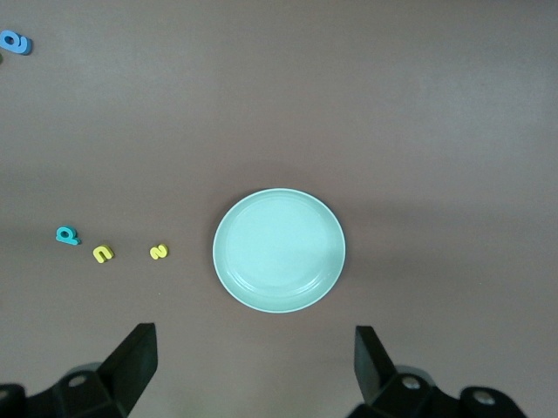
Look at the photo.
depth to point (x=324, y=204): 20 inches
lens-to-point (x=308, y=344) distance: 23 inches
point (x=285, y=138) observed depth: 19 inches
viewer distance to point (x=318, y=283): 21 inches
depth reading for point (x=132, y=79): 18 inches
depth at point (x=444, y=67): 19 inches
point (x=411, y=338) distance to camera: 23 inches
